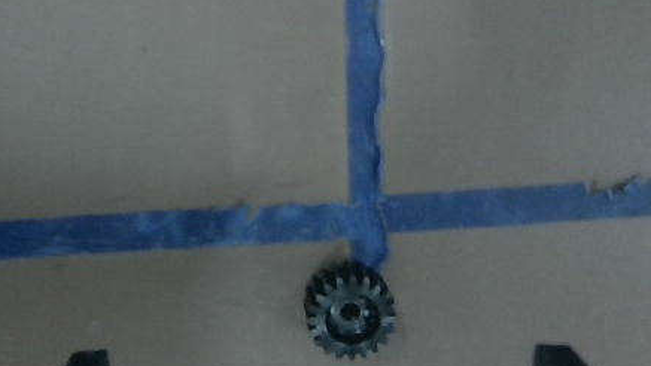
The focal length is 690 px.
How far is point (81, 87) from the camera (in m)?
0.17
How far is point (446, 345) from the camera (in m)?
0.18
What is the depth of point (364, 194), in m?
0.17
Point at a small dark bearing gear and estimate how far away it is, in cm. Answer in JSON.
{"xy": [350, 305], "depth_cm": 17.0}
